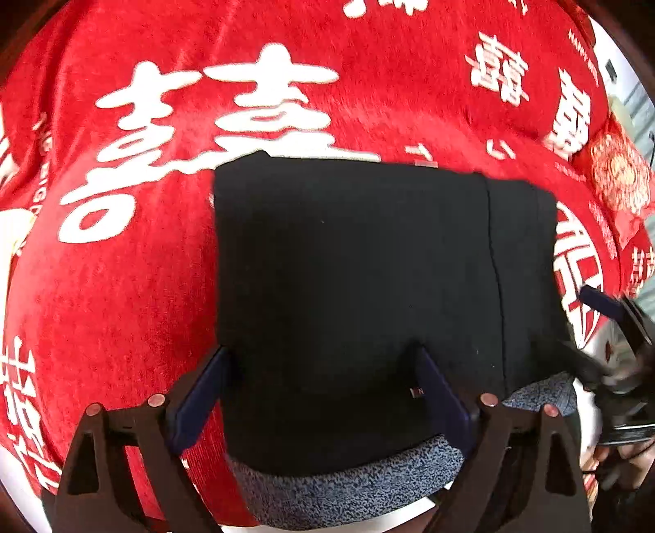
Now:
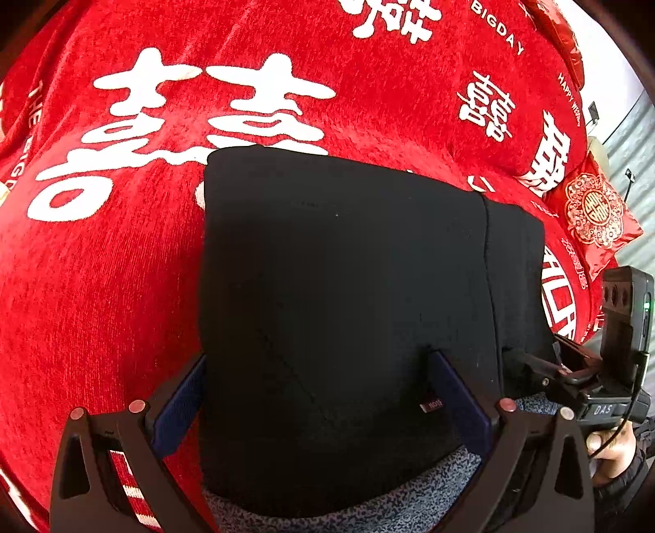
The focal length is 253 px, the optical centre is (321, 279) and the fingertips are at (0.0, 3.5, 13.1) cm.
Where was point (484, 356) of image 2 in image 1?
[485, 344]
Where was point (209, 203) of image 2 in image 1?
[219, 214]
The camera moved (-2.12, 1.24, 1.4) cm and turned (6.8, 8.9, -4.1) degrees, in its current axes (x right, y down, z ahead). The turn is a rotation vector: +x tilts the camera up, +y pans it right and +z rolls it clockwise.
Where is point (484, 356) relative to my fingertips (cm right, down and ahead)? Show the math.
Same point in image 1: (485, 344)
Lens distortion: too large to triangulate
Estimated depth ≈ 11.2 cm
Right of the camera ≈ 8.9 cm
Down from the camera ≈ 4.2 cm
From the fingertips = (right, down, depth) − fingertips = (8.9, 4.2, 11.2) − (0.0, 3.5, 13.1) = (8.9, 0.7, -1.9) cm
Between the fingers? no
